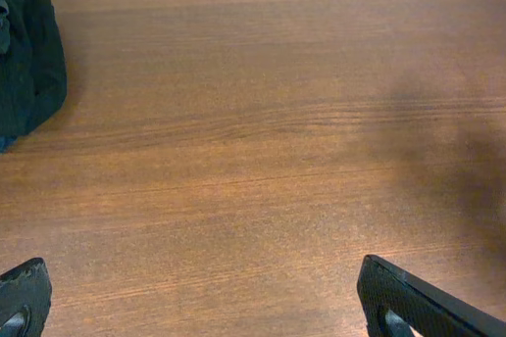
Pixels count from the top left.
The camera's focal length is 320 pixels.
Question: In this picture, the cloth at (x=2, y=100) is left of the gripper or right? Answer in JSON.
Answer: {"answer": "left"}

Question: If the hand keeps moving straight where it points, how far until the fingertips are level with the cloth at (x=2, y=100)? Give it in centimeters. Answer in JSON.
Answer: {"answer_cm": 27.1}

